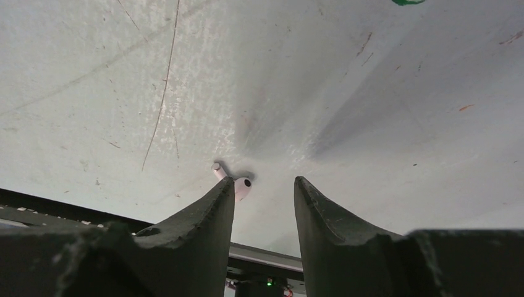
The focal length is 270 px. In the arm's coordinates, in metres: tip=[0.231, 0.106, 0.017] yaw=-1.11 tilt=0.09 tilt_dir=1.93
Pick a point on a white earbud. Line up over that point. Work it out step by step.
White earbud: pixel (243, 182)
Going straight down, the gripper lands at: (265, 159)
Error right in the image ≈ -0.016 m
Error up in the image ≈ -0.022 m
Image right, in the arm's axes = (cos(yaw), sin(yaw)) = (cos(-1.11), sin(-1.11)) = (0.445, -0.896)
Image up, in the arm's axes = (-sin(yaw), cos(yaw)) = (0.896, 0.445)
Move = error right × image right + error up × image up = -0.016 × (0.445, -0.896) + (-0.022) × (0.896, 0.445) = (-0.027, 0.005) m
Target = tip + move = (0.231, 0.106) + (-0.027, 0.005) = (0.204, 0.111) m
Length of the move = √((-0.027)² + 0.005²) = 0.027 m
Lined up before moving (within 0.02 m)? 0.027 ≥ 0.02, so no
